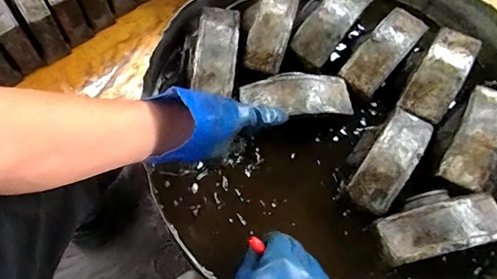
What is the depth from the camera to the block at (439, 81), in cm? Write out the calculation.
Edges: (464, 34), (416, 115)
Physical size across the line of sight ≈ 13.8 cm
Apparent size = √((464 - 416)² + (115 - 34)²) = 94 px
Focal length ≈ 390 px
Depth = focal length × physical size / apparent size = 390 × 13.8 / 94 = 57.3 cm
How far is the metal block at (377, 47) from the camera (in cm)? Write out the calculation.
Edges: (414, 15), (353, 89)
Physical size across the line of sight ≈ 14.4 cm
Apparent size = √((414 - 353)² + (89 - 15)²) = 96 px
Depth = focal length × physical size / apparent size = 390 × 14.4 / 96 = 58.5 cm
